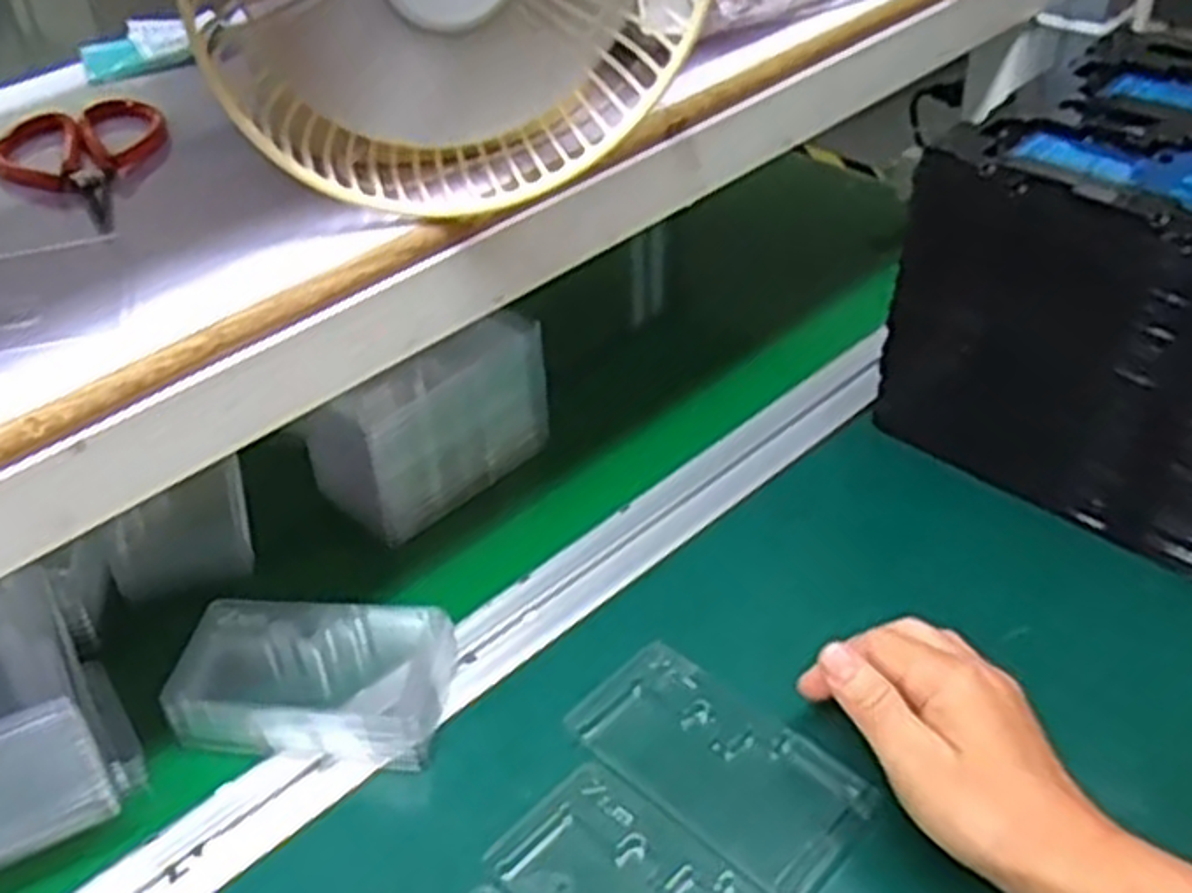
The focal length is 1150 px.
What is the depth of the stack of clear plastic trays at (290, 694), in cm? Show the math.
Endpoints: (172, 672), (450, 692)
True size ≈ 13.6 cm
Apparent size = √((450 - 172)² + (692 - 672)²) = 279 px
Depth = focal length · true size / apparent size = 1150 · 13.6 / 279 = 56.1 cm
